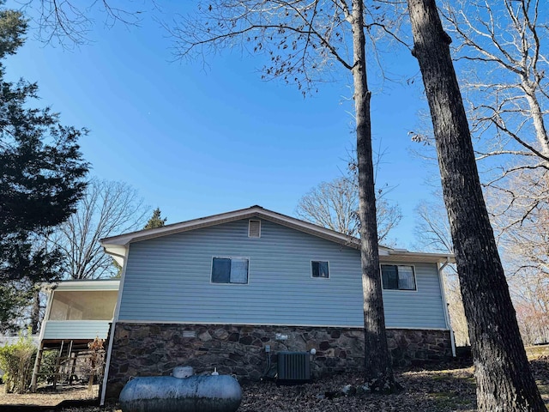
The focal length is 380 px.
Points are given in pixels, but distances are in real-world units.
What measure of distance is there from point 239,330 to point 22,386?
7.44 meters

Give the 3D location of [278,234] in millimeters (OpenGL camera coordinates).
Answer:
(105, -779, -10406)

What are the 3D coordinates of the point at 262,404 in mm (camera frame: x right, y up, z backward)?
(-200, -3423, -6617)

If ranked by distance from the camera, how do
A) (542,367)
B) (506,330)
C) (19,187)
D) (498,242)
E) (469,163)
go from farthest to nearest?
1. (498,242)
2. (19,187)
3. (542,367)
4. (469,163)
5. (506,330)

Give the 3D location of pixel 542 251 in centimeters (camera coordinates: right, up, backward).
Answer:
(842, -142, -1206)

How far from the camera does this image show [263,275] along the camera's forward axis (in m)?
9.94

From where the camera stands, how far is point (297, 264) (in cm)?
1020

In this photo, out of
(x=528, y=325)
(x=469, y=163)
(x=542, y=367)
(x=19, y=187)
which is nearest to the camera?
(x=469, y=163)

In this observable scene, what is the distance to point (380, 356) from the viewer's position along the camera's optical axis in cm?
612

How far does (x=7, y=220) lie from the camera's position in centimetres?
798

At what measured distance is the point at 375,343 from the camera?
621 centimetres

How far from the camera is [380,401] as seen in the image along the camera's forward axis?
5461 millimetres

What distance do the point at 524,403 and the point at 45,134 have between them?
10.0 m

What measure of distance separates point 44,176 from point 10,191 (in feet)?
2.36

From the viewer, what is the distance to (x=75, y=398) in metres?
9.56

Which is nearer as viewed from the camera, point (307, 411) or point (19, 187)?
point (307, 411)

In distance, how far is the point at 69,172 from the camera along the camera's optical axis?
8.98m

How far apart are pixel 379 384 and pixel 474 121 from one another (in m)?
7.32

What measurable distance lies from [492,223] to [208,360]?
8569mm

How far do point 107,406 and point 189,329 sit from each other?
7.42 ft

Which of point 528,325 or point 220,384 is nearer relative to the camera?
point 220,384

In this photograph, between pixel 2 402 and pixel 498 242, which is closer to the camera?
pixel 2 402

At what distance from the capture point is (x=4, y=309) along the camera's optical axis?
1026 cm
